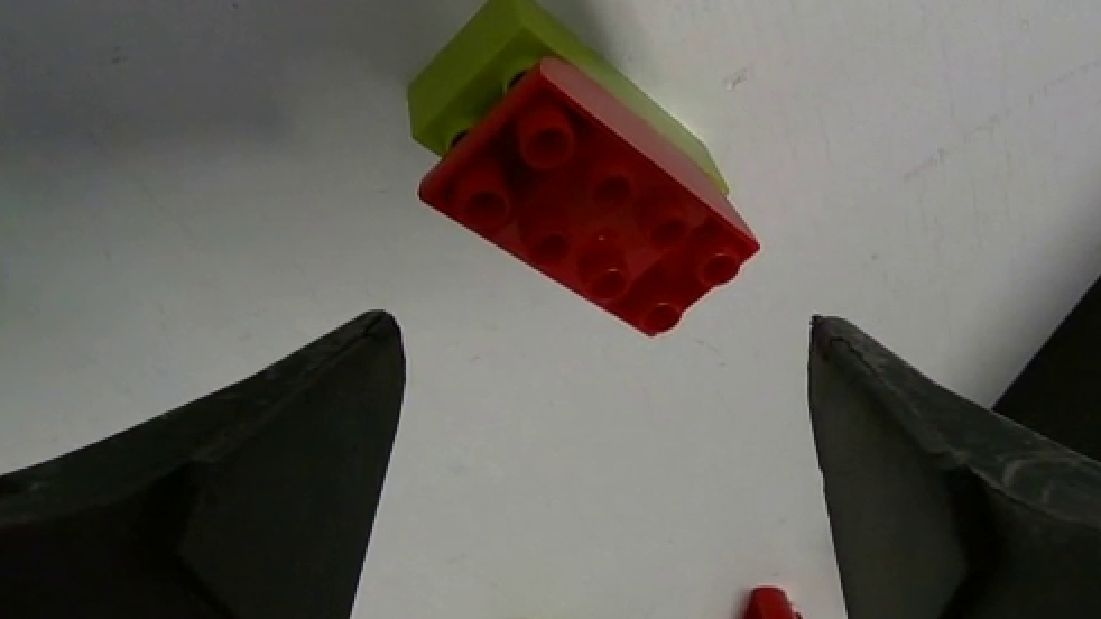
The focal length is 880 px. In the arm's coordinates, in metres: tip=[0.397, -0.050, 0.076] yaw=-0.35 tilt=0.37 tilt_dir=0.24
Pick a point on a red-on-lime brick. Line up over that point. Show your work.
Red-on-lime brick: at (563, 176)
Spot straight below the gripper: (568, 250)
Error right in the picture ~ 0.000 m
Error up in the picture ~ 0.016 m
Picture right, in the arm's axes = (cos(yaw), sin(yaw)) = (cos(-0.35), sin(-0.35)) = (0.939, -0.343)
Picture up, in the arm's axes = (-sin(yaw), cos(yaw)) = (0.343, 0.939)
Move = error right * picture right + error up * picture up = 0.000 * (0.939, -0.343) + 0.016 * (0.343, 0.939) = (0.005, 0.015) m
Goal = tip + move = (0.397, -0.050) + (0.005, 0.015) = (0.402, -0.035) m
Length of the move = sqrt(0.005**2 + 0.015**2) = 0.016 m
Lined up to begin with (within 0.02 m)? 0.016 < 0.02, so yes
